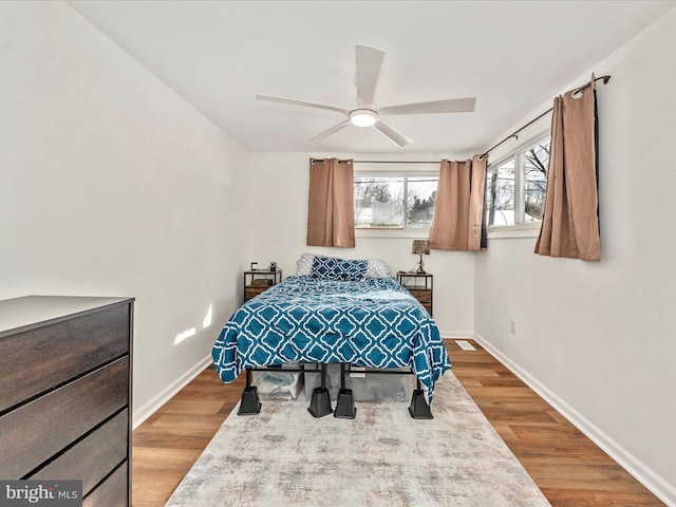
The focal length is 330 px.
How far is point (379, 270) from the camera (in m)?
3.87
